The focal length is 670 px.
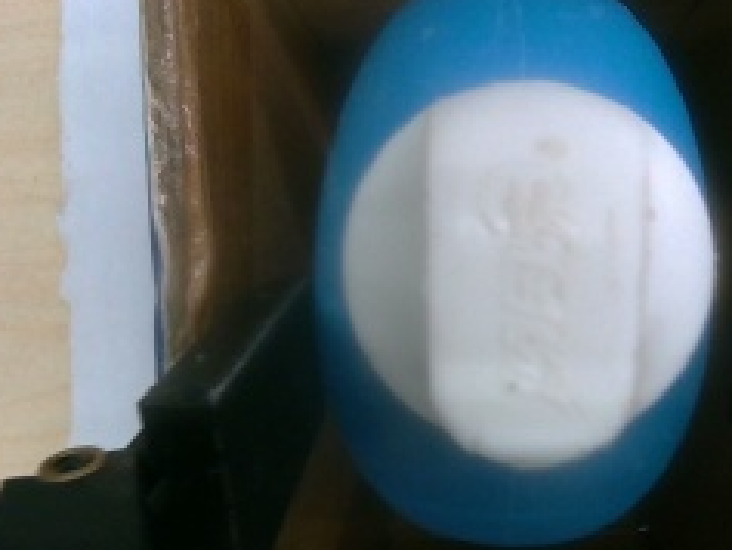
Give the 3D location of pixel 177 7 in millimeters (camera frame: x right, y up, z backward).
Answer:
(-25, 36, -97)

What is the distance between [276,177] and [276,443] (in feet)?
0.20

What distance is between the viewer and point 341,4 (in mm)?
142

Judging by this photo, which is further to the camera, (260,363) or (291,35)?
(291,35)

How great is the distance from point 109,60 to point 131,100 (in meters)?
0.02

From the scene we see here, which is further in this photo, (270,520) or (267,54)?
(267,54)

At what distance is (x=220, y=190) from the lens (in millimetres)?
106

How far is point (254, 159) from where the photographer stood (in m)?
0.12

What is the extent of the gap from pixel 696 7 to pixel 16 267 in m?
0.27

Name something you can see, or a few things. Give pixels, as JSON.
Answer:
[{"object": "white soap bar", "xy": [529, 301]}]

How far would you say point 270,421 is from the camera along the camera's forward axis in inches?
3.13

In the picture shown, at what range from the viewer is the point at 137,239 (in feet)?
0.92

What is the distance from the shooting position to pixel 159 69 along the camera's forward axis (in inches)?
3.78

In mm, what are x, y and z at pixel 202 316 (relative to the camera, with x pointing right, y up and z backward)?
(-20, -5, -85)

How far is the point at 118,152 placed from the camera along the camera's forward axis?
0.28 metres

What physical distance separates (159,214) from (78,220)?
0.21m

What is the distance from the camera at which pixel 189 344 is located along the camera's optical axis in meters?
0.08

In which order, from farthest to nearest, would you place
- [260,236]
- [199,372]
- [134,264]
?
1. [134,264]
2. [260,236]
3. [199,372]
